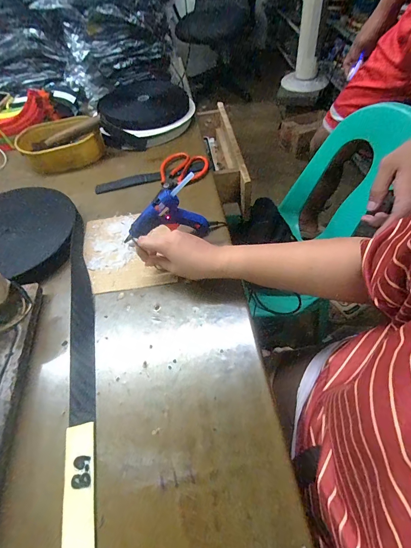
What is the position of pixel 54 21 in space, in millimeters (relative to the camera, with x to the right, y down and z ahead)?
(-346, -578, 685)

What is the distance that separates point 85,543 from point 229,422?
0.179 m

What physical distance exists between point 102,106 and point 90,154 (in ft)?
0.467

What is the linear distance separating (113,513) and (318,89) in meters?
2.214

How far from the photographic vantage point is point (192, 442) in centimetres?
33.7

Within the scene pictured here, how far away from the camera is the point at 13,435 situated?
0.336 meters

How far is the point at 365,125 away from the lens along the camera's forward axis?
0.707 metres

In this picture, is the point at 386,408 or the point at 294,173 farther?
the point at 294,173

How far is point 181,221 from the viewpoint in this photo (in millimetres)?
501

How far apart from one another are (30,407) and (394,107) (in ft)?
2.754

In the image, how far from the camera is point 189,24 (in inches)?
80.85

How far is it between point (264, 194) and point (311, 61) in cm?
75.4

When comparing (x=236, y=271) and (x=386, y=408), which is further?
(x=236, y=271)

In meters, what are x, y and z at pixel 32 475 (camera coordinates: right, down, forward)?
(-0.186, 0.216, 0.321)

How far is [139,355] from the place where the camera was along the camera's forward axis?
403mm

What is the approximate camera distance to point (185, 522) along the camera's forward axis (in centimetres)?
29.8

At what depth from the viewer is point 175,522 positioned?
29.9 centimetres

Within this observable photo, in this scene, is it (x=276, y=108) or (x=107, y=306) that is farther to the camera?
(x=276, y=108)

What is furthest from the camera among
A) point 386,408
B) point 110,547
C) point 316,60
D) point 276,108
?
point 276,108

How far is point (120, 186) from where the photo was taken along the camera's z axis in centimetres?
62.3

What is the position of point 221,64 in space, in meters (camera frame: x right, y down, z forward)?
(0.119, -1.591, 2.273)

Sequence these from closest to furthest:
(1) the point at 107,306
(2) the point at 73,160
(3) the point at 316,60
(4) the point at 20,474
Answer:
1. (4) the point at 20,474
2. (1) the point at 107,306
3. (2) the point at 73,160
4. (3) the point at 316,60

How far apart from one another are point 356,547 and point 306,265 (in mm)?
284
